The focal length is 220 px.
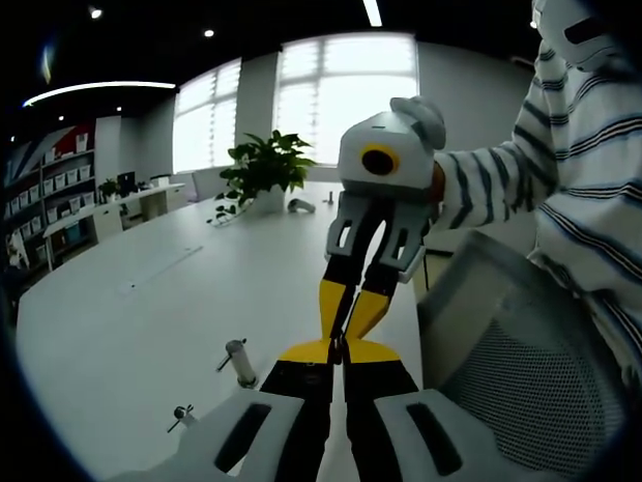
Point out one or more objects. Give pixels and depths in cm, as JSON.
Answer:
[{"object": "potted plant", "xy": [263, 171], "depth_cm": 85.8}]

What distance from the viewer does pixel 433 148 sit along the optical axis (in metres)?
0.143

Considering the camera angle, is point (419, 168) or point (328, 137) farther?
point (328, 137)

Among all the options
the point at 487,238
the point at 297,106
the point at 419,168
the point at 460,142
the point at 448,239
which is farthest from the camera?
the point at 297,106

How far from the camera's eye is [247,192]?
2.707 ft

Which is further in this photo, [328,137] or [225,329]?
[328,137]

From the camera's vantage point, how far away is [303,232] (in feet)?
2.309

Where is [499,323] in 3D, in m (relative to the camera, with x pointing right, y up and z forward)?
(0.217, -0.102, 0.189)

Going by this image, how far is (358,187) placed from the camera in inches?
6.98

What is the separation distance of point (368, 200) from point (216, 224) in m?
0.750

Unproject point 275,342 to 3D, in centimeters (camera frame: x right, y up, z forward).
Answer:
(-6.4, -14.1, 28.0)

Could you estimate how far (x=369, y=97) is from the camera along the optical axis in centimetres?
209.8

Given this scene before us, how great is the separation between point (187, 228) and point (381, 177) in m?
0.822

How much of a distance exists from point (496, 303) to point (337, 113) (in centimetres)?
260.1

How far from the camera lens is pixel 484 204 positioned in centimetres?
20.1

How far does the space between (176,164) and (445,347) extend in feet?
15.164

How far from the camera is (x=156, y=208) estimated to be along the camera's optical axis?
2680 millimetres

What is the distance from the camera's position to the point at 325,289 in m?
0.159
